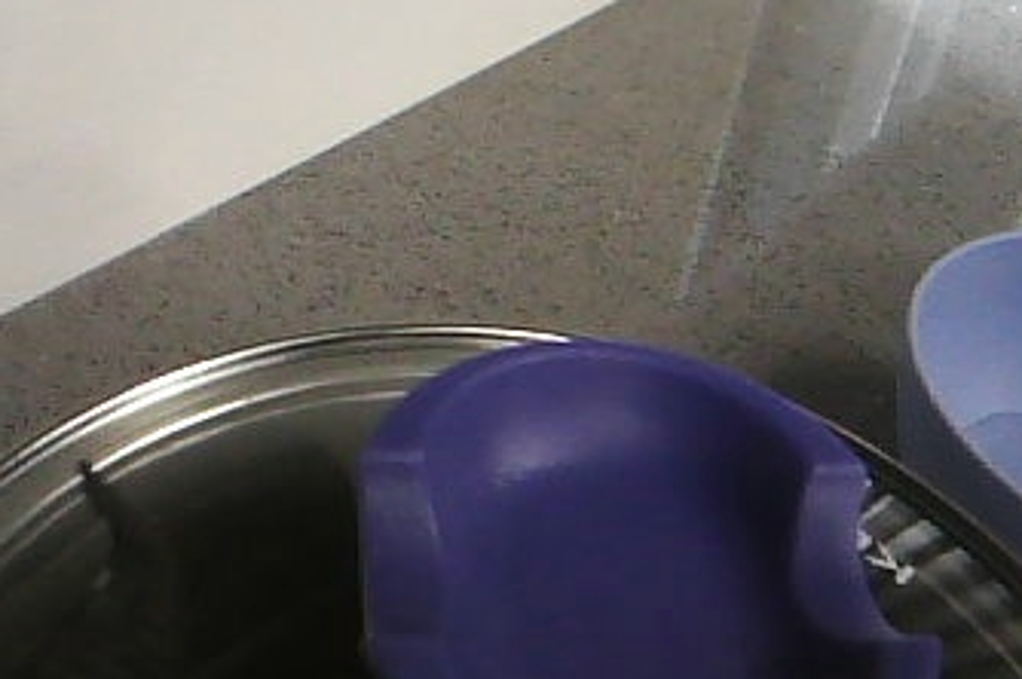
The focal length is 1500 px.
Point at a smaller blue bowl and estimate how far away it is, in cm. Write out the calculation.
Position in the image: (619, 604)
Opposite edges: (365, 594), (870, 594)
Span in pixels = 870 - 365 = 505 px
Physical span ≈ 5.1 cm
Depth = focal length · physical span / span in pixels = 1500 · 5.1 / 505 = 15.1 cm
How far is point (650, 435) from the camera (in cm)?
17.0
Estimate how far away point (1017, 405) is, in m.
0.472
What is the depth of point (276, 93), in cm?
50.4
